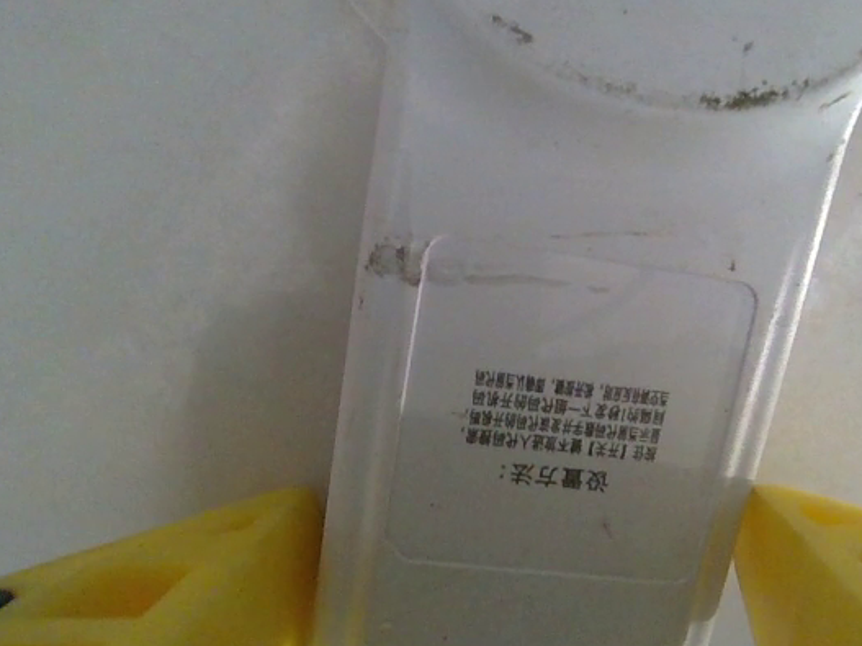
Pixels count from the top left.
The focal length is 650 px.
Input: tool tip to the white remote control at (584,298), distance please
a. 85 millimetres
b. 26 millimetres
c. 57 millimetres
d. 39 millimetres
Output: d
